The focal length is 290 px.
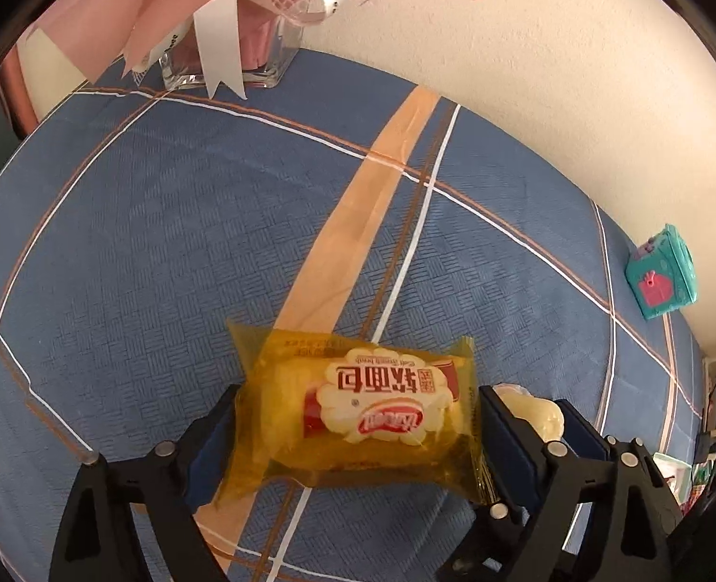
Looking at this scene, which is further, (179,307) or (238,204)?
(238,204)

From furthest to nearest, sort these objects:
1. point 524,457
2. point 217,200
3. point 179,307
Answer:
point 217,200 > point 179,307 > point 524,457

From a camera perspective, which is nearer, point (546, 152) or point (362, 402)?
point (362, 402)

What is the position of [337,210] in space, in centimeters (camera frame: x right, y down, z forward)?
(-1.1, -4.3, 15.2)

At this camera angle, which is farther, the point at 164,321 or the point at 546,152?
the point at 546,152

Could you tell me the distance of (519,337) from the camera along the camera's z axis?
15.1cm

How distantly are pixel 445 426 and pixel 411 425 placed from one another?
0.042 feet

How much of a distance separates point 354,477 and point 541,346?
133 millimetres

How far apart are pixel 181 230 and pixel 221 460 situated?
0.363 ft

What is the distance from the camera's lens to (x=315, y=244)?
0.462 feet

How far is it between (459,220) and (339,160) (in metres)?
0.082

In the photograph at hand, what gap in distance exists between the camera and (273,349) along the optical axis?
0.358 ft

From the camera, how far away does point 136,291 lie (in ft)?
0.366

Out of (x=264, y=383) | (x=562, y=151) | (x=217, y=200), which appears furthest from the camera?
(x=562, y=151)

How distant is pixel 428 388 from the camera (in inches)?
3.61

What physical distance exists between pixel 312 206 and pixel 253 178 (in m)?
0.039

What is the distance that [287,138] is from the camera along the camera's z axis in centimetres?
16.6

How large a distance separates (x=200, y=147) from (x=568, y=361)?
0.915ft

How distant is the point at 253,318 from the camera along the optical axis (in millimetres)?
122

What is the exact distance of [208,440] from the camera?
71 mm

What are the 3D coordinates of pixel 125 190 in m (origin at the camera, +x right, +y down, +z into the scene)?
(-0.141, -0.064, 0.128)

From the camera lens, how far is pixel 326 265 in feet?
0.453

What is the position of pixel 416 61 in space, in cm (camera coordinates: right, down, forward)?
(6.3, -25.1, 24.0)
